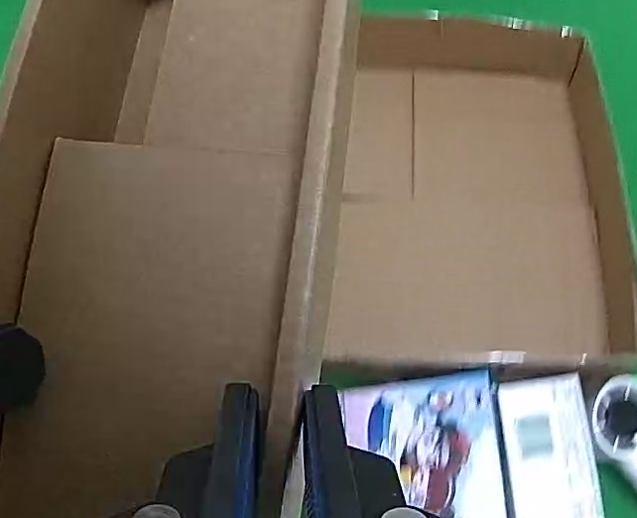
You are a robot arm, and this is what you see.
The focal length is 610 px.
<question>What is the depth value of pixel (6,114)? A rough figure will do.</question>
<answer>0.14 m</answer>
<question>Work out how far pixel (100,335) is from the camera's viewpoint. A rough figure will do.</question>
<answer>0.15 m</answer>
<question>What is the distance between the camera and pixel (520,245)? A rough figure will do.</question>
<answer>0.57 m</answer>
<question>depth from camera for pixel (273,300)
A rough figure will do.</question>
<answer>0.14 m</answer>
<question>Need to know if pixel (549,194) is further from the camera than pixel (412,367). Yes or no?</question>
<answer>Yes</answer>
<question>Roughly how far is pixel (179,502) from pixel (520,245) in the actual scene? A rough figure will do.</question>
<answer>0.53 m</answer>
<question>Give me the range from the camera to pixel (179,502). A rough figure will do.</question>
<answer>0.09 m</answer>
